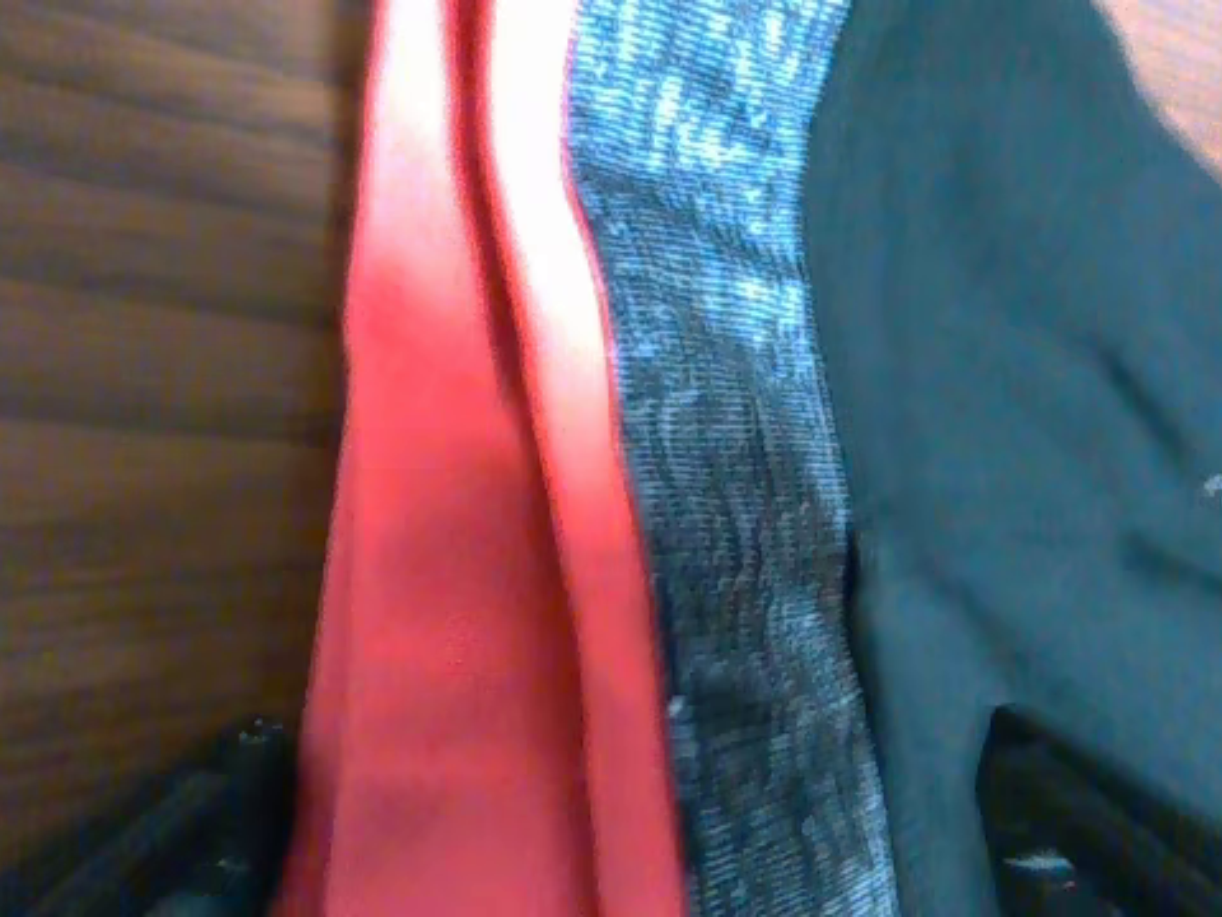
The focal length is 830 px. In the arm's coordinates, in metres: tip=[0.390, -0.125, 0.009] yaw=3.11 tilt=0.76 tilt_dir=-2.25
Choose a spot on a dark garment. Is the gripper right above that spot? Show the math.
Dark garment: at (1085, 345)
Going straight down, the gripper lands at: (607, 752)
Gap right in the image ≈ 0.118 m
Gap up in the image ≈ 0.068 m
Image right, in the arm's axes = (cos(yaw), sin(yaw)) = (cos(3.11), sin(3.11)) = (-1.000, 0.032)
Image up, in the arm's axes = (-sin(yaw), cos(yaw)) = (-0.032, -1.000)
Move = gap right · image right + gap up · image up = 0.118 · (-1.000, 0.032) + 0.068 · (-0.032, -1.000) = (-0.120, -0.064) m
New position = tip + move = (0.390, -0.125) + (-0.120, -0.064) = (0.270, -0.189) m
Distance to move = √((-0.120)² + (-0.064)²) = 0.136 m
Lined up (within 0.02 m)? 0.136 ≥ 0.02, so no
